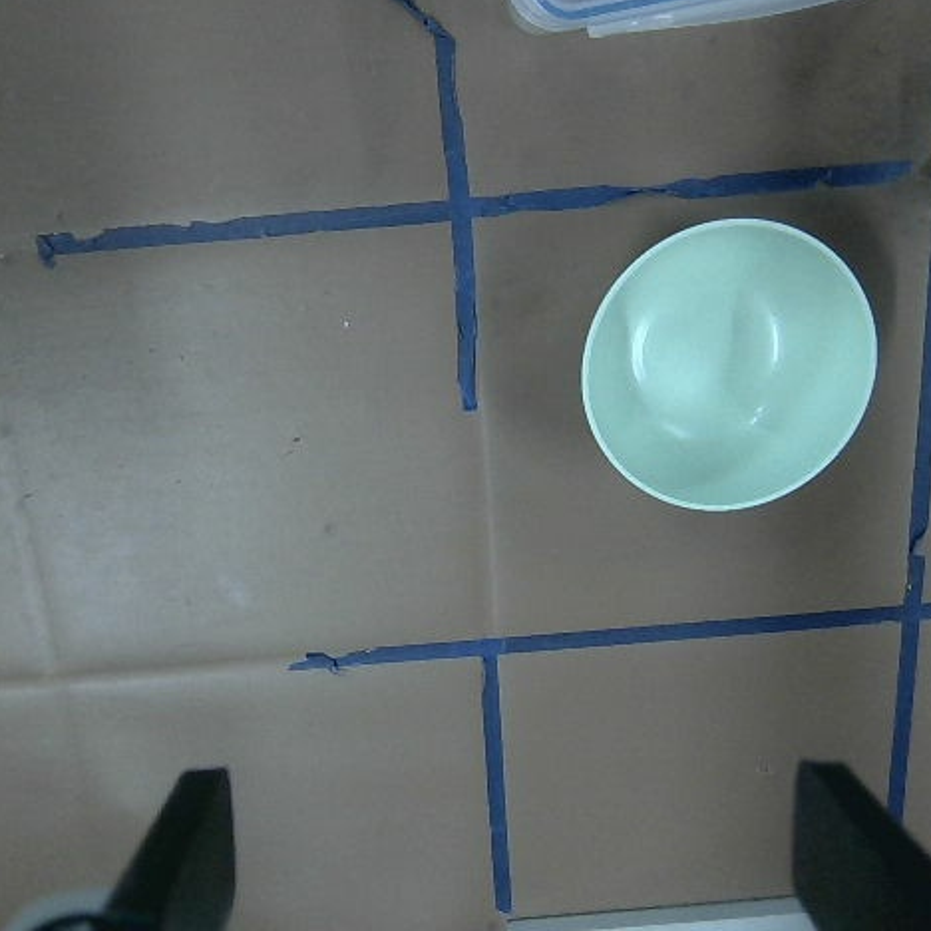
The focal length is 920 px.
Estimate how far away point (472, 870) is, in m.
0.559
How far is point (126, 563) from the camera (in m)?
0.497
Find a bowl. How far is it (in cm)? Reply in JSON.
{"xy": [729, 363], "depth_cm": 46.4}
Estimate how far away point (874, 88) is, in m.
0.434
